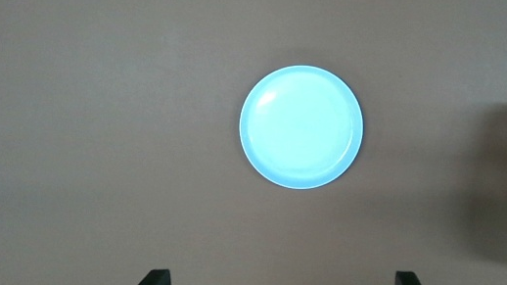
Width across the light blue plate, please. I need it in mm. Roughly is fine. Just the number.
185
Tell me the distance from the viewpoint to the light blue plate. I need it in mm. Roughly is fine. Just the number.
583
